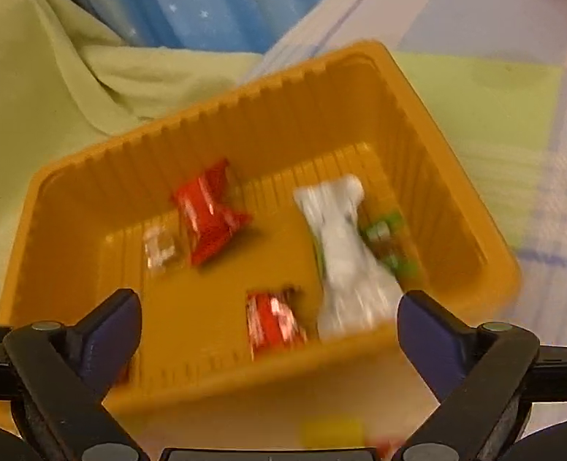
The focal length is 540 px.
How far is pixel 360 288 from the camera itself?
0.923 ft

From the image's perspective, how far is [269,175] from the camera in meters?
0.389

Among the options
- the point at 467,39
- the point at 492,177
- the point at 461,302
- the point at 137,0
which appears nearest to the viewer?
the point at 461,302

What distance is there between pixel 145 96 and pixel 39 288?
0.818 m

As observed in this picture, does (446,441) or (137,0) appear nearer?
(446,441)

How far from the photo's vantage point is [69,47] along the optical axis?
3.583ft

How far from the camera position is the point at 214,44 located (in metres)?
1.102

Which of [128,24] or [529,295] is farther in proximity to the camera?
[128,24]

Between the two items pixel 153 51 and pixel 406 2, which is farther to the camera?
pixel 153 51

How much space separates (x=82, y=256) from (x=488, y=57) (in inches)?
13.79

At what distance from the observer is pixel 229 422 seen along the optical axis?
27.7 cm

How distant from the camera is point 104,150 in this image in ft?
1.212

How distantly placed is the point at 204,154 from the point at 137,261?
0.090 m

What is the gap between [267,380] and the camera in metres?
0.223

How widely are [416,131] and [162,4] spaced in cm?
92.6

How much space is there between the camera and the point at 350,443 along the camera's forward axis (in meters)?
0.247

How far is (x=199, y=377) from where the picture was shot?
0.229 meters

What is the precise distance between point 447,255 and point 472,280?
0.034 m

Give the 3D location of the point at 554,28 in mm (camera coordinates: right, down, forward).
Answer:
(232, -165, 401)

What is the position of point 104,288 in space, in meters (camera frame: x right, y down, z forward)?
(-0.126, 0.043, 0.372)

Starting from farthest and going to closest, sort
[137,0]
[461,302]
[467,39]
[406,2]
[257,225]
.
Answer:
[137,0] > [406,2] > [467,39] > [257,225] > [461,302]

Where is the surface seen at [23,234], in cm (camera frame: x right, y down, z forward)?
(-17.4, 0.6, 33.8)

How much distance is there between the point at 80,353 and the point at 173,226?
296mm
